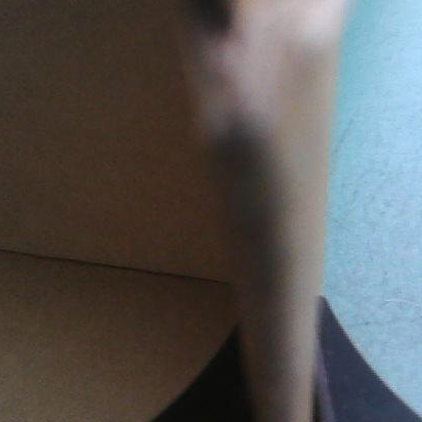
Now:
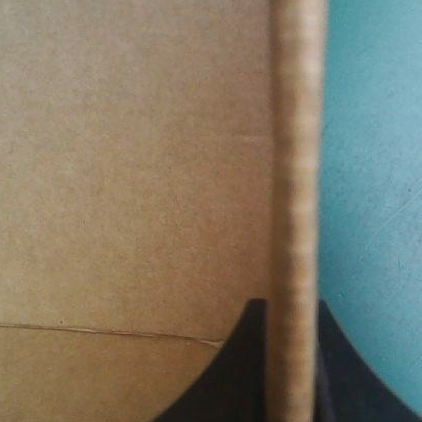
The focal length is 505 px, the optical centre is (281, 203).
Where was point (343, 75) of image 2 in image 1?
[363, 64]
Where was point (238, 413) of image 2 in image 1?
on the gripper
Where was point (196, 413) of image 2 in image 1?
on the gripper
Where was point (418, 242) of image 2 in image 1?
out of view
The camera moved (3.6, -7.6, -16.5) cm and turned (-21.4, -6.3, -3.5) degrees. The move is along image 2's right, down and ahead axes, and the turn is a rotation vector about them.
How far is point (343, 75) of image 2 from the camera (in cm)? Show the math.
Same point in image 1: (363, 64)
Lens distortion: small
Without the rotation = (363, 64) rotated by (21.4, 6.3, 3.5) degrees = (462, -174)
Disparity in y = -174 − 75 = -249 px
Pixels from centre = -174 − 203 = -377 px
Depth = (focal length × move down − pixels from centre × move ahead) / disparity = (505 × (-7.6) − (-377) × (-16.5)) / (-249) = (-3838 − 6220.5) / (-249) = -10058.5 / (-249) = 40.4 cm
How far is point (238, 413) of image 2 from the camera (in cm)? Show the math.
Same point in image 1: it moves with the camera, so can't triangulate
Depth ≈ 7.4 cm
